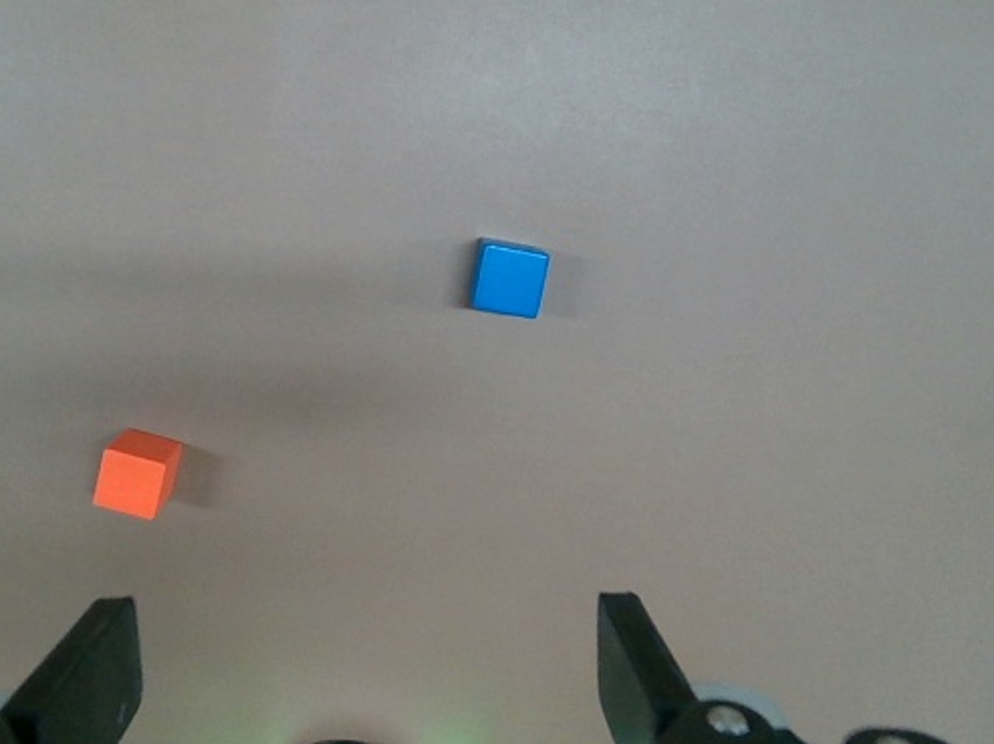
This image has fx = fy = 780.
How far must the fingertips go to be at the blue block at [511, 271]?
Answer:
Around 0.436 metres, I'd say.
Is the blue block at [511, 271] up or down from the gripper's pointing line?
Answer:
Move up.
